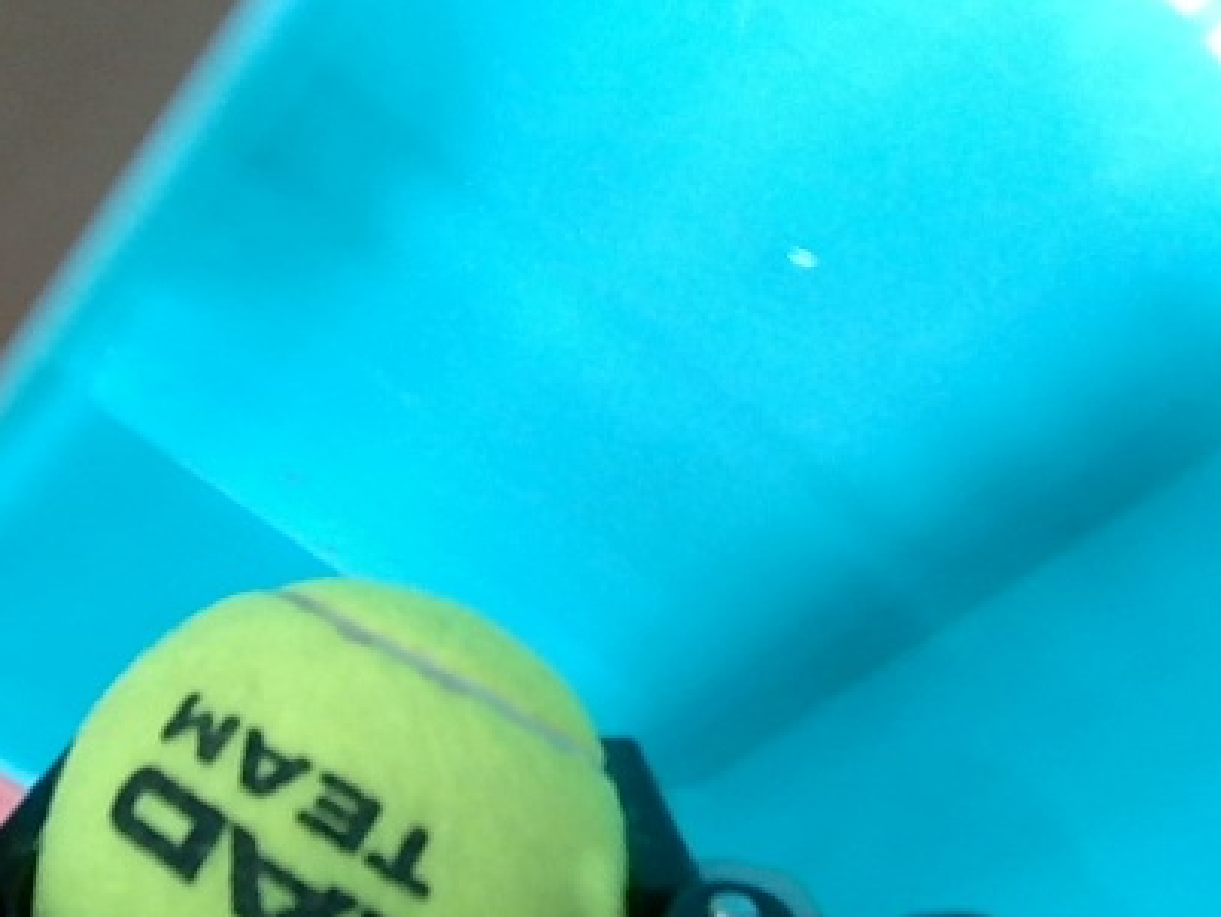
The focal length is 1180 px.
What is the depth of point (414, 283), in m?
0.29
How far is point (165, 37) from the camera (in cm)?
25.9
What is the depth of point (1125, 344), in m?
0.27
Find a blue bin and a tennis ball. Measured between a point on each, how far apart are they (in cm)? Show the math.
Blue bin: at (769, 220), depth ≈ 26.7 cm
Tennis ball: at (329, 866), depth ≈ 11.1 cm
Difference across the image ≈ 11.7 cm
Depth difference = 26.7 - 11.1 = 15.6 cm
Straight-line distance = √(difference across the image² + depth difference²) = √(11.7² + 15.6²) = 19.5 cm
